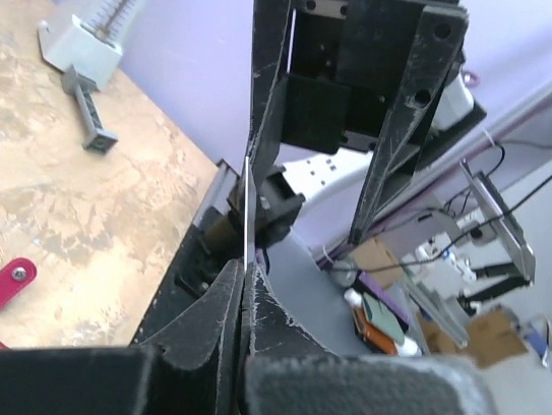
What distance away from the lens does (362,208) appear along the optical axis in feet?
0.65

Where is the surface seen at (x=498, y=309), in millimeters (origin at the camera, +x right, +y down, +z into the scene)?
(1476, 678, 2643)

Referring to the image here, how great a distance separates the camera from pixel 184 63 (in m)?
0.73

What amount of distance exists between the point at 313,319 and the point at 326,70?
0.52m

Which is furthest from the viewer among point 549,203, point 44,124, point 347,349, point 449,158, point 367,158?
point 549,203

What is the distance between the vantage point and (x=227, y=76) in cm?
73.5

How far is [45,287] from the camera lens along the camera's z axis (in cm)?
33.0

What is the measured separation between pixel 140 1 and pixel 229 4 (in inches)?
7.05

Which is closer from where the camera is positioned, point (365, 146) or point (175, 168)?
point (365, 146)

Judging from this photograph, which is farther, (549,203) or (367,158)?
(549,203)

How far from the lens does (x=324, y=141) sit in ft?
0.86

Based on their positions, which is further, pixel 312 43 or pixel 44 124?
pixel 44 124

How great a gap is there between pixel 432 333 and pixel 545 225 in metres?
0.91

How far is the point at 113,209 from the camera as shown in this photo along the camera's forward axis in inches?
18.19

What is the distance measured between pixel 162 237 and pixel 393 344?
1.817 feet

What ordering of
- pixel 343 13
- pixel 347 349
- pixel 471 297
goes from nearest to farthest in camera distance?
pixel 343 13 → pixel 347 349 → pixel 471 297

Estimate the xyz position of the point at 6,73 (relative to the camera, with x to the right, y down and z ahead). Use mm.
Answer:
(-321, -159, 459)

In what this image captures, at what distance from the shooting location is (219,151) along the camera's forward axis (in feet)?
2.64

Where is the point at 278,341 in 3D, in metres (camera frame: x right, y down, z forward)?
(0.000, 0.026, 0.078)

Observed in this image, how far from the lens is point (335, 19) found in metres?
0.23

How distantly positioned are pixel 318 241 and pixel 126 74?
20.34 inches

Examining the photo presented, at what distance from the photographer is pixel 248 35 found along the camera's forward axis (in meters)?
0.70
